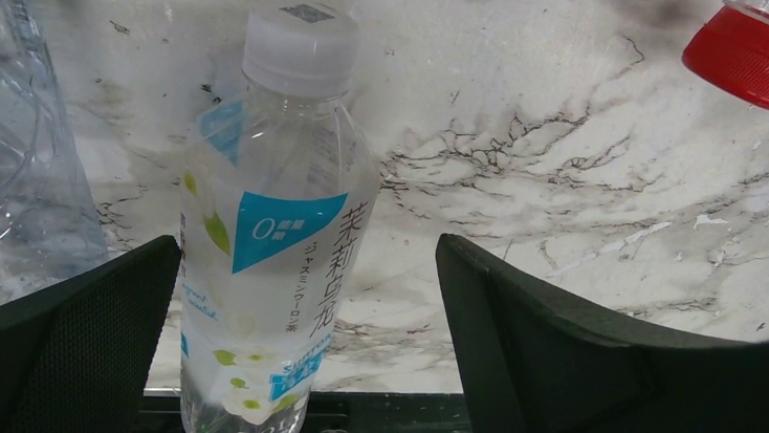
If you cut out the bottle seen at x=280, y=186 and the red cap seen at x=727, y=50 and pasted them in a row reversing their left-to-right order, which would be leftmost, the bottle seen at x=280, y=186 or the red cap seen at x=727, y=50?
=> the red cap
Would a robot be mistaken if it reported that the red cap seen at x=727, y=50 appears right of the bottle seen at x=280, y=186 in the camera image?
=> no
